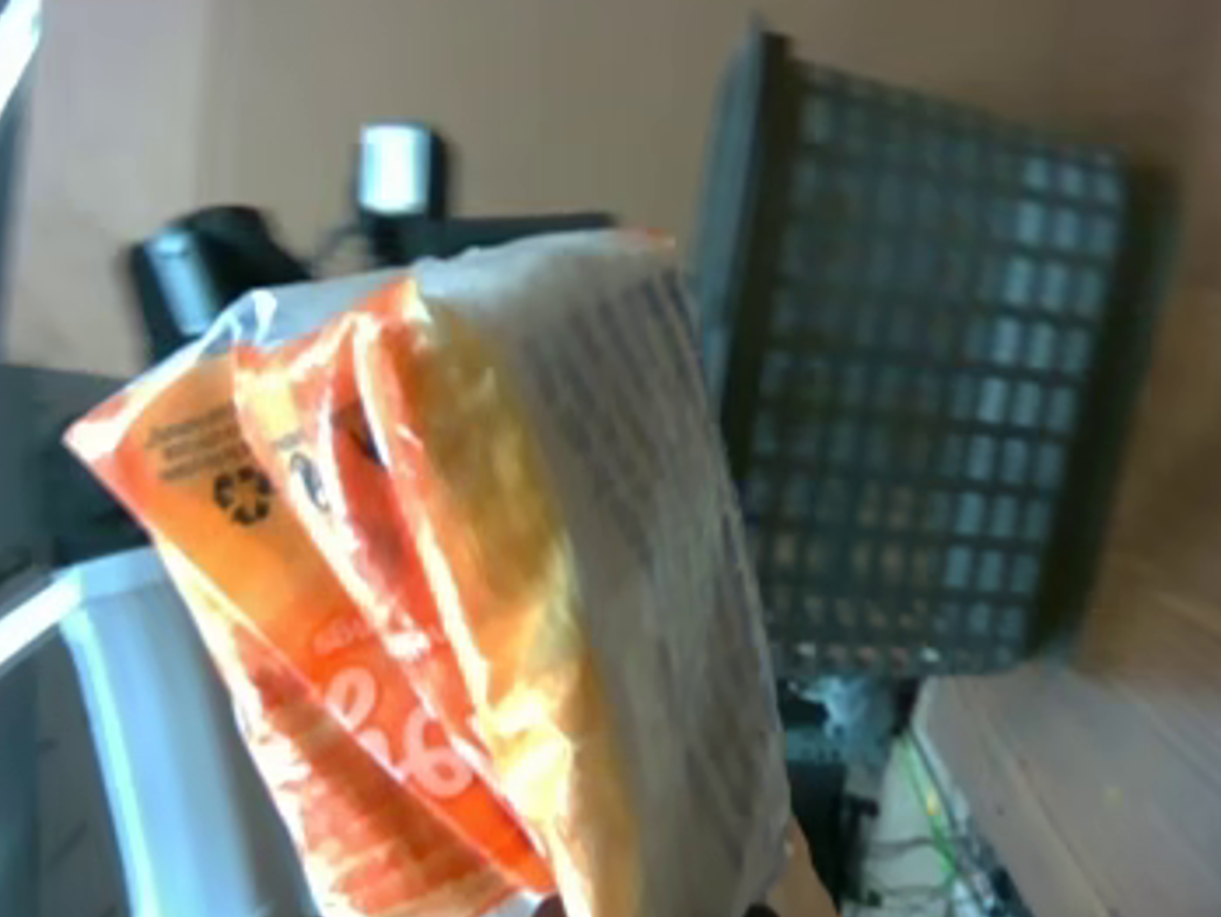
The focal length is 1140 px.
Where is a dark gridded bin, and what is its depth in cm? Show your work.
Pixel: (907, 236)
Opposite edges: (811, 673), (935, 101)
Size in the image = √((935 − 811)² + (673 − 101)²) = 585 px
Physical size ≈ 35.4 cm
Distance from the camera = focal length × physical size ÷ size in the image = 1140 × 35.4 ÷ 585 = 69.0 cm
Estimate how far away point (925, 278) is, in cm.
67.7
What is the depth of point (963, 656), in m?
0.76
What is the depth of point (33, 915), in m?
3.68
